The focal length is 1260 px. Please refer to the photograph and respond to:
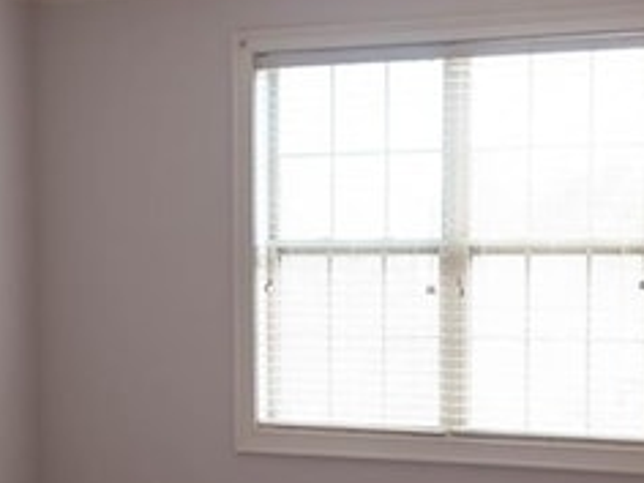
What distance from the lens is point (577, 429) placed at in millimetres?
4366

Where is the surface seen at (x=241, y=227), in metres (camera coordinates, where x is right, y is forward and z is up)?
(-0.30, 4.81, 0.05)

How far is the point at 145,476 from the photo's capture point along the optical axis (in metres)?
4.96

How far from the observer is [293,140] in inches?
188

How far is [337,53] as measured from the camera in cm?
470

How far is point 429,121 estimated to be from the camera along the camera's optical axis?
15.0ft

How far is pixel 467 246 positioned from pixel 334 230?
0.52 m

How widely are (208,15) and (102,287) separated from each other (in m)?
1.15

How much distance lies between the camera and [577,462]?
170 inches

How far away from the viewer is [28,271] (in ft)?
16.7

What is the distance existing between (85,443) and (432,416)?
1.45 metres

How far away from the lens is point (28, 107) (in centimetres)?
509

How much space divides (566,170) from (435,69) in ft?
1.98

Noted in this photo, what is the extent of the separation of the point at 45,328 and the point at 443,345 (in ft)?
5.46

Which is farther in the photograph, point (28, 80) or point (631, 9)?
point (28, 80)

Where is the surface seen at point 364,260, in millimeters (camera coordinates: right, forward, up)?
(158, 4689, -73)

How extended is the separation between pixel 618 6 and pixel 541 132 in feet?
1.60

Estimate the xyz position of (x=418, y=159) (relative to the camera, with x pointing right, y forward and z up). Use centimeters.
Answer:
(35, 460, 29)

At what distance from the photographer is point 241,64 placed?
4809 mm
